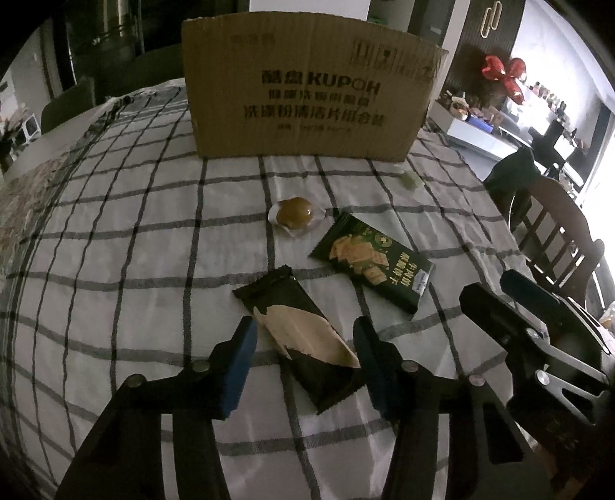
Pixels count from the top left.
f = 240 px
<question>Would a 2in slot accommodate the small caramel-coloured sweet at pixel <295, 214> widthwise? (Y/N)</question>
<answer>Y</answer>
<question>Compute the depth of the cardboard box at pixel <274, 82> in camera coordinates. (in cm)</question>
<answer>15.6cm</answer>
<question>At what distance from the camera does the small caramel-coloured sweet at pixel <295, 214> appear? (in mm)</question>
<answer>176mm</answer>
